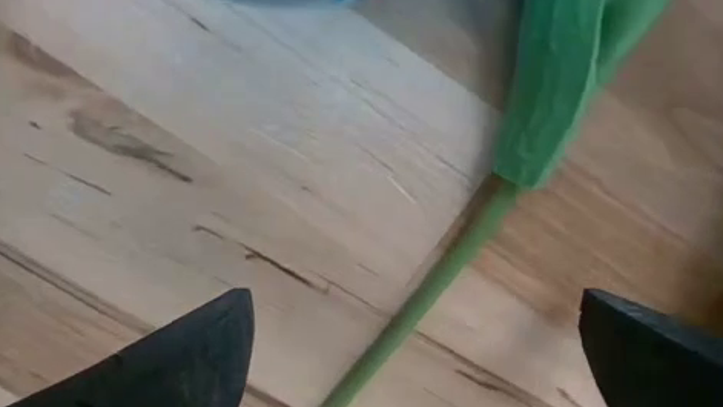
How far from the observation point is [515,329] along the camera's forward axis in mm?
112

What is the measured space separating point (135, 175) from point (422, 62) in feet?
0.230

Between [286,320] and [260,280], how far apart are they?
0.038 feet

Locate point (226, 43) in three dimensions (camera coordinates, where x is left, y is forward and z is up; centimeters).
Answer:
(2.9, 10.8, 3.4)

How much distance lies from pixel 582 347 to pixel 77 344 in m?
0.126

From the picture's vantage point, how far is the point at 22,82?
0.116 metres

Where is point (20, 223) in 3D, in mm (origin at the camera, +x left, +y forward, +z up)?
(84, 124, -5)

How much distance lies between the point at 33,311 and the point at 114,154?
0.161 ft

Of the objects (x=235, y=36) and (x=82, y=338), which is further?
(x=82, y=338)

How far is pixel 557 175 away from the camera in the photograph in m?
0.104

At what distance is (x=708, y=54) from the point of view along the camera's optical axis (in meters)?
0.095

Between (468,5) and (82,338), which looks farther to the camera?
(82,338)

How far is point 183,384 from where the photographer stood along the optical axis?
7.5 centimetres

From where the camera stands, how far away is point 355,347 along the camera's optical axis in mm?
118

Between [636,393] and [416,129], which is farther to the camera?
[416,129]

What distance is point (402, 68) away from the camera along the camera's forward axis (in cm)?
10.4

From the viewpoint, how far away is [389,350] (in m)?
0.117
